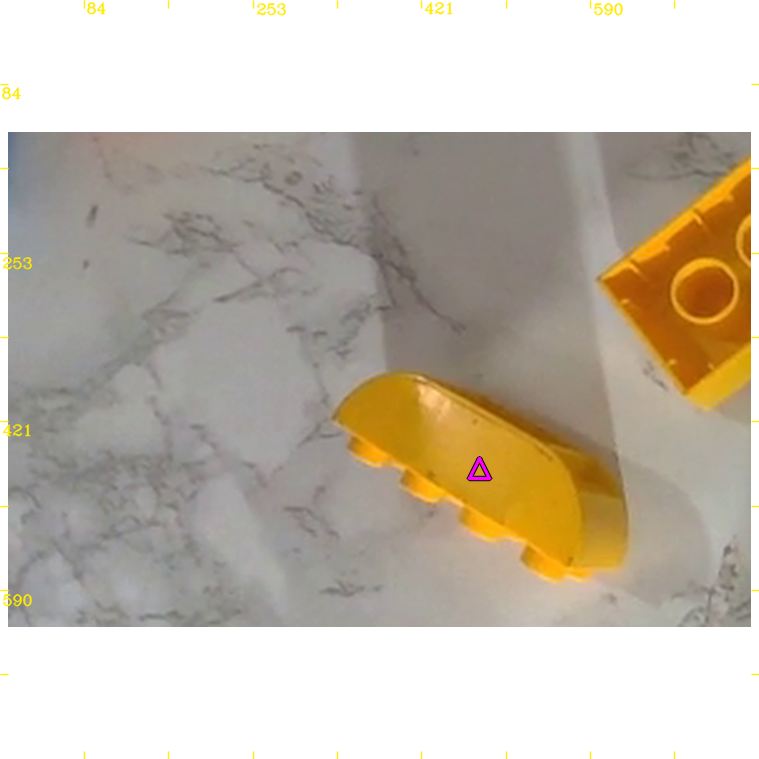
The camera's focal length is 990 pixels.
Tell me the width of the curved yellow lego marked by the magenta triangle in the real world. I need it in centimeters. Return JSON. {"estimate_cm": 2.4}
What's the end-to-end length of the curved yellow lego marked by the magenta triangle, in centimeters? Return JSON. {"estimate_cm": 6.7}
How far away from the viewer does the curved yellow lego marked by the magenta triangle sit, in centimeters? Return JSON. {"estimate_cm": 19.9}
